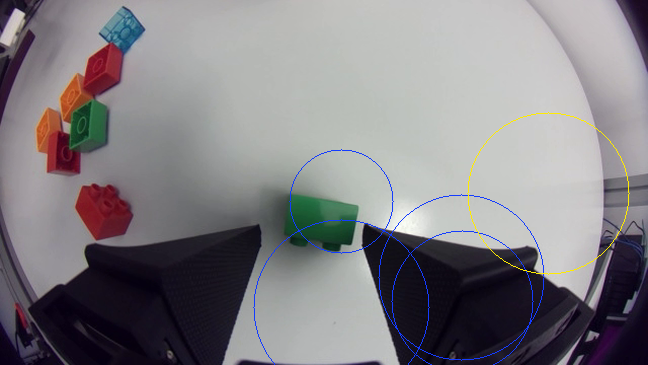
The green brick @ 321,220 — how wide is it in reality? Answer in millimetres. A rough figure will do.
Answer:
19 mm.
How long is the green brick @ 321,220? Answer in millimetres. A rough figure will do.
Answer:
32 mm.
